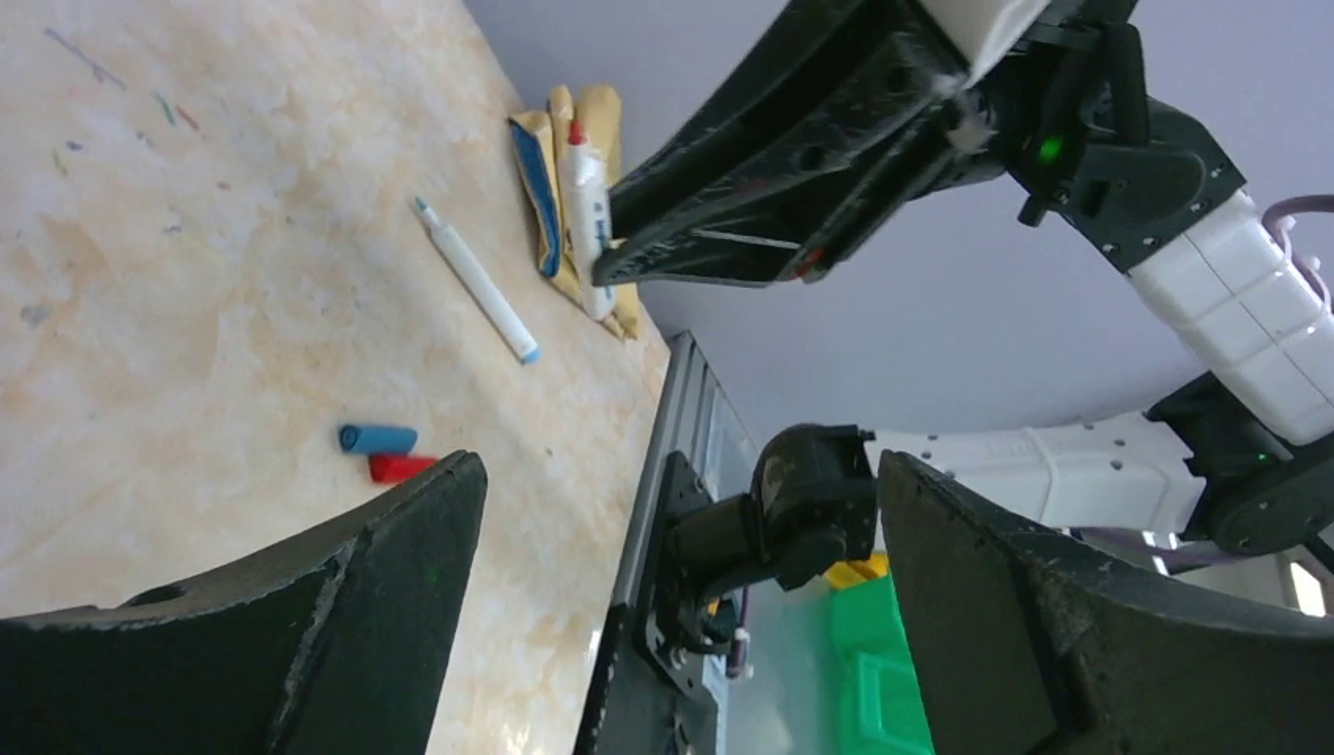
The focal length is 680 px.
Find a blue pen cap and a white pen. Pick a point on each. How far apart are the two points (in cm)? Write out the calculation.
Blue pen cap: pixel (364, 439), depth ~ 26.9 cm
White pen: pixel (447, 239), depth ~ 37.4 cm
Offset in the image plane ~ 10.1 cm
Depth offset = 37.4 - 26.9 = 10.5 cm
Straight-line distance = sqrt(offset in the image plane**2 + depth offset**2) = sqrt(10.1**2 + 10.5**2) = 14.6 cm
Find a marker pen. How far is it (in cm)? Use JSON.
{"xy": [585, 203], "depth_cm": 22.3}
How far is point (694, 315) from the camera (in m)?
0.74
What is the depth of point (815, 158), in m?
0.21
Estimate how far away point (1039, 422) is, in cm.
75.8
